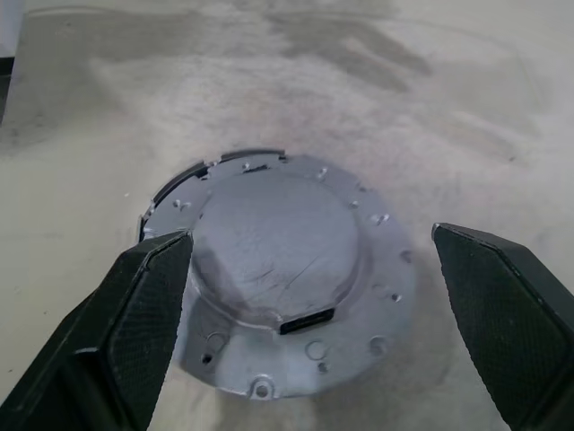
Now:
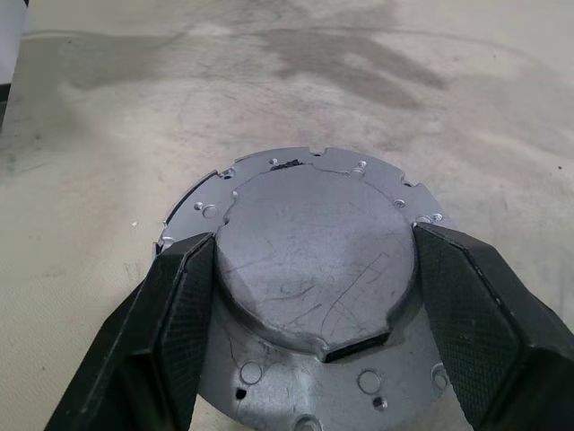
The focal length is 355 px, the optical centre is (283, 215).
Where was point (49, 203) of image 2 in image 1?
[48, 172]
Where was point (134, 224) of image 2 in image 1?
[126, 194]
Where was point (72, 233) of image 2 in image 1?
[68, 200]
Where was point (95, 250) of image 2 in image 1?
[89, 215]
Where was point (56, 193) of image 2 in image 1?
[55, 163]
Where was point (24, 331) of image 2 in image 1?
[24, 282]
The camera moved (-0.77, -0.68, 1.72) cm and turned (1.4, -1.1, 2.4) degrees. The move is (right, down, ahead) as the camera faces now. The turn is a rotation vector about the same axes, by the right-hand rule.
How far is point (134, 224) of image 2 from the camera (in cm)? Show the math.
In image 1: (126, 194)
Lens distortion: small
Corrected for the turn = (126, 194) rotated by (-1.4, 1.1, -2.4) degrees = (134, 209)
Disparity in y = 209 - 224 = -15 px
Pixels from centre = 209 - 215 = -6 px
Depth = (focal length × move down - pixels from centre × move ahead) / disparity = (355 × (-0.68) - (-6) × 1.72) / (-15) = (-241.4 - (-10.32)) / (-15) = -231.08 / (-15) = 15.4 cm
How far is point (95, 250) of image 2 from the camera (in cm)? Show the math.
In image 1: (89, 215)
Lens distortion: small
Corrected for the turn = (89, 215) rotated by (-1.4, 1.1, -2.4) degrees = (98, 232)
Disparity in y = 232 - 250 = -18 px
Pixels from centre = 232 - 215 = 17 px
Depth = (focal length × move down - pixels from centre × move ahead) / disparity = (355 × (-0.68) - 17 × 1.72) / (-18) = (-241.4 - 29.24) / (-18) = -270.64 / (-18) = 15.0 cm
